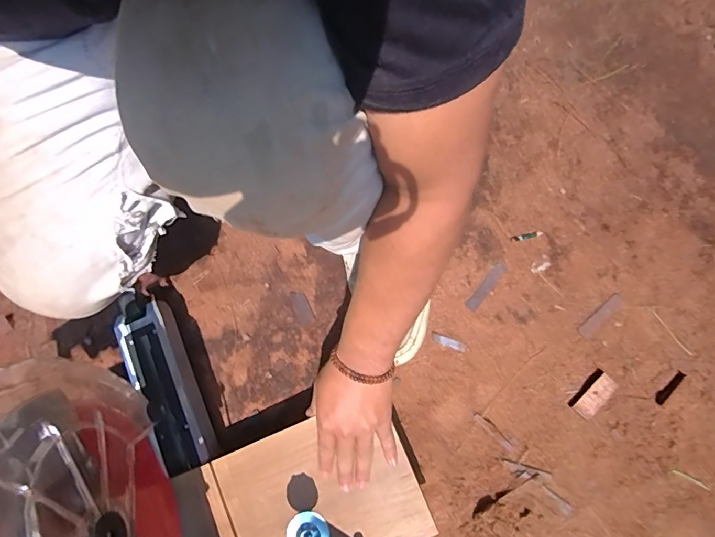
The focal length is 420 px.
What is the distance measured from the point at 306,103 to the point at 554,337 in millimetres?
535

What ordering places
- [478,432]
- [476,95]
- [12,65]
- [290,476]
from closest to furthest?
[476,95], [12,65], [290,476], [478,432]

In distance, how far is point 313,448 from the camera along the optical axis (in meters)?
0.508

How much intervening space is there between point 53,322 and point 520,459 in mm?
729

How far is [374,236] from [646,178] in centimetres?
52.9

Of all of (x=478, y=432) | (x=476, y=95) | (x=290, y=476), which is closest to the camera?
(x=476, y=95)

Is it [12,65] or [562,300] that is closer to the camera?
[12,65]

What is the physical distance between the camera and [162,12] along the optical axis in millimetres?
180

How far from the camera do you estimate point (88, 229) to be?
1.270 ft

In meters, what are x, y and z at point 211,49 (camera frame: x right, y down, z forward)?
(-0.061, -0.092, 0.175)

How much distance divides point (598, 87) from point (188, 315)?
2.411 feet

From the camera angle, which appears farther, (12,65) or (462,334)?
(462,334)

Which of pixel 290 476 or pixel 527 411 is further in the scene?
pixel 527 411

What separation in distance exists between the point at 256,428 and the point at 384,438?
207 millimetres

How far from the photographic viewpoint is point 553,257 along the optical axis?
621mm

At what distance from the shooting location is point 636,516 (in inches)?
21.86

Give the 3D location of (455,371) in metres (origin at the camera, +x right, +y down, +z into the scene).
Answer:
(0.140, 0.146, 0.596)

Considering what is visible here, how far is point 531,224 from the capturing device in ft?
2.066

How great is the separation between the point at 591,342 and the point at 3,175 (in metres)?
0.702

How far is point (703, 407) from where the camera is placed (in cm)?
57.7

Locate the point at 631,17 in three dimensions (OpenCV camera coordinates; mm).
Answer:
(447, -410, 682)

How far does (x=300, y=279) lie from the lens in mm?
640

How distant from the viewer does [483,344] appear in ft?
1.981
